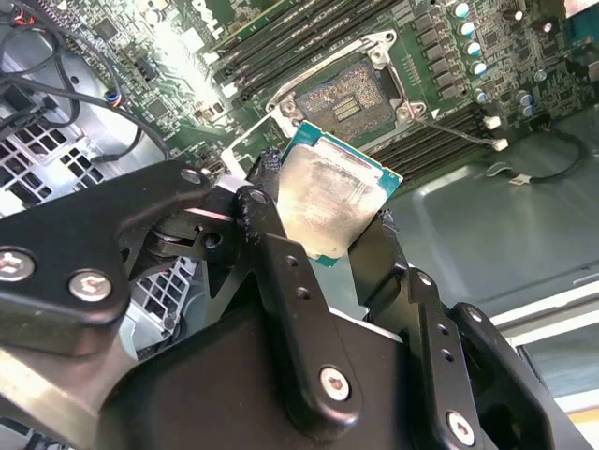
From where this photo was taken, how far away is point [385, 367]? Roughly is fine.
Approximately 8 cm.

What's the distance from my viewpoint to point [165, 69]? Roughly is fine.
Estimated at 26 cm.

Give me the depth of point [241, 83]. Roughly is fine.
About 26 cm.

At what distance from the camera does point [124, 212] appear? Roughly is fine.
That's 8 cm.

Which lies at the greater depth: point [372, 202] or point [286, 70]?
Point [286, 70] sits farther back.

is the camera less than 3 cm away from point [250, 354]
No

